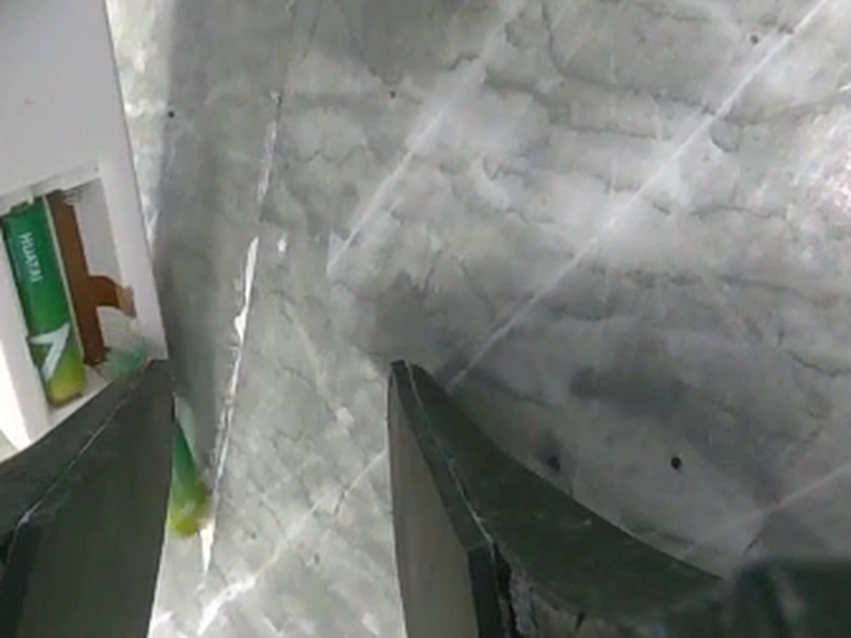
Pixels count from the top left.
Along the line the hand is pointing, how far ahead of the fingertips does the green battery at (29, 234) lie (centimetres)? 3.9
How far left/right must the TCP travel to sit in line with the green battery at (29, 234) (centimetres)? 4.8 left
